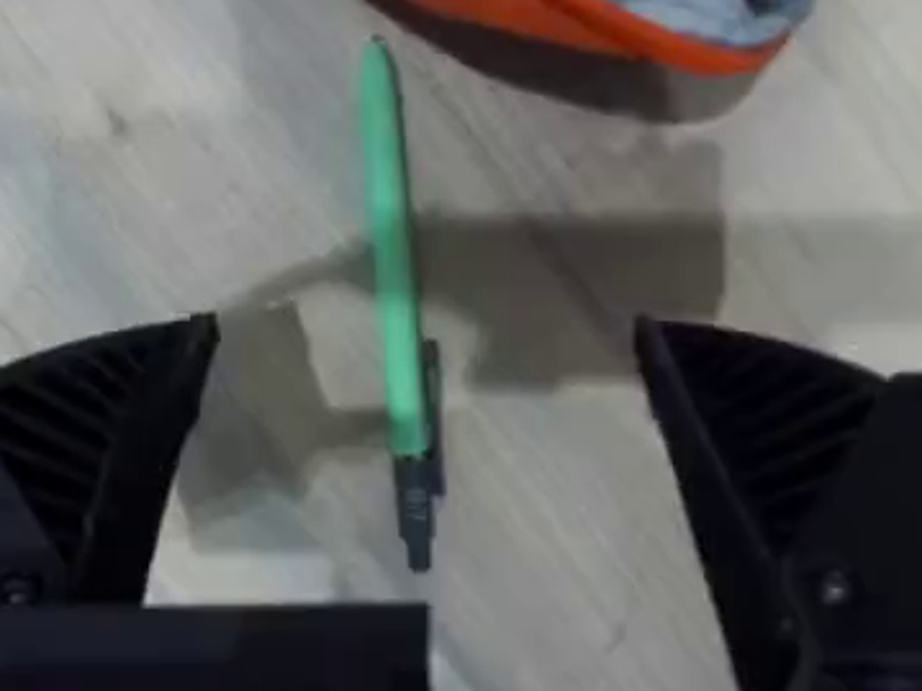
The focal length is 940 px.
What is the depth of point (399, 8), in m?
0.261
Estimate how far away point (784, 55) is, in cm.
25.7
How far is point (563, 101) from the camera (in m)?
0.261
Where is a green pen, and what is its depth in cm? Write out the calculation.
Pixel: (409, 355)
Edge pixels: (379, 39), (427, 568)
Span in the image = sqrt((427 - 379)^2 + (568 - 39)^2) = 531 px
Real span ≈ 14.7 cm
Distance from the camera = focal length * real span / span in the image = 940 * 14.7 / 531 = 26.0 cm
